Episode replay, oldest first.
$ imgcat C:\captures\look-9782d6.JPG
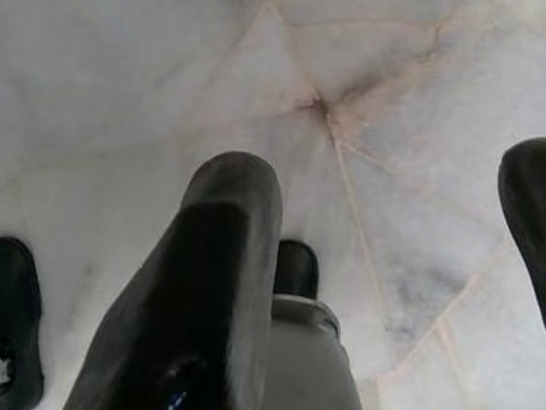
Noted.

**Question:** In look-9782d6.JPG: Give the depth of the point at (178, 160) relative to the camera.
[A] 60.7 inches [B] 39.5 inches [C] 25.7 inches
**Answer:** C

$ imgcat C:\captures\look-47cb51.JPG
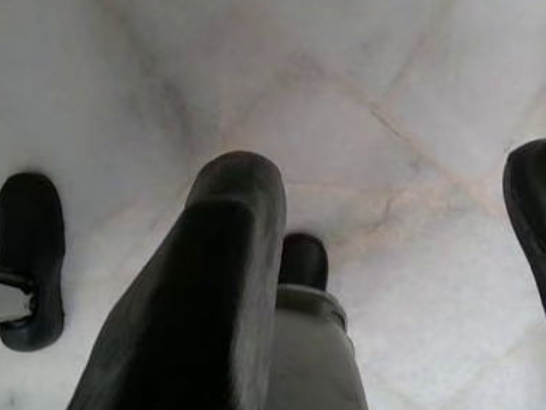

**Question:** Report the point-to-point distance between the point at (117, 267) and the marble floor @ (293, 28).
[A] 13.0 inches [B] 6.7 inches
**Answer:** A

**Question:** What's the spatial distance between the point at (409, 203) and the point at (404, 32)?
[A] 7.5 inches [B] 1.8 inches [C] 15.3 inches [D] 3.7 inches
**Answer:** A

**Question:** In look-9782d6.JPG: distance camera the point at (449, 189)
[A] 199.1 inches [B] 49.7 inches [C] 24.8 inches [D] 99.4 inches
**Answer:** C

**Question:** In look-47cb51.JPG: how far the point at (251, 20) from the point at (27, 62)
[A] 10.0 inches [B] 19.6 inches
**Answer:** A

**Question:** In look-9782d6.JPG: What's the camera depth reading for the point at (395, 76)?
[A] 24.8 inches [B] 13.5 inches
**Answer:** A

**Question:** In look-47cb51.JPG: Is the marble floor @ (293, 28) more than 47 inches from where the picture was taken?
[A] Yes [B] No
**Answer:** B

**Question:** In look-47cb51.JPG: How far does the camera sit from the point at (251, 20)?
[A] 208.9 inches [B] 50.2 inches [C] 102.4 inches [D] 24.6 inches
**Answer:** D

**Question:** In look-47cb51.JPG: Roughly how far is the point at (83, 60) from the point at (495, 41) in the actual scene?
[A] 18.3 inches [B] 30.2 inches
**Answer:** A

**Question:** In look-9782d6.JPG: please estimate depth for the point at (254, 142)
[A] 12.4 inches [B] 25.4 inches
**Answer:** B

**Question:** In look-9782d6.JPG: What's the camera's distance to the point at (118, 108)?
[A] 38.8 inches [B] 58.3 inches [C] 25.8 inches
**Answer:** C

